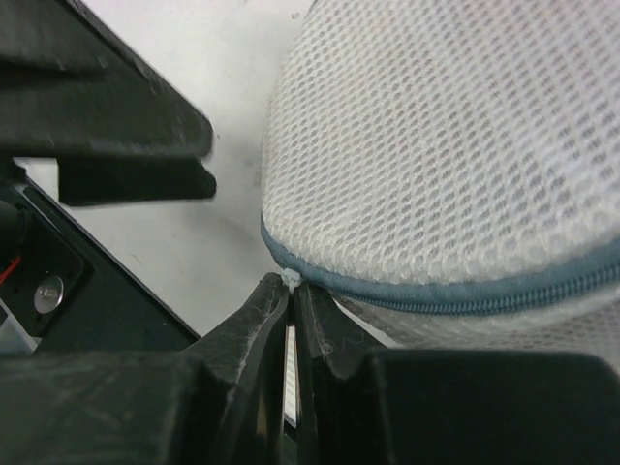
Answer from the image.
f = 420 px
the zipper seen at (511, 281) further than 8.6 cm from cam Yes
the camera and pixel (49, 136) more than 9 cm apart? Yes
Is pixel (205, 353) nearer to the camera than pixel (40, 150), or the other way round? pixel (205, 353)
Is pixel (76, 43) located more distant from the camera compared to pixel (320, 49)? No
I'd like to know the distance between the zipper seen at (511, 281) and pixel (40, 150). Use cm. 13.2
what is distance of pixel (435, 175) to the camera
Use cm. 13.4
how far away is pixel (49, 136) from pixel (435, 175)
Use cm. 11.3
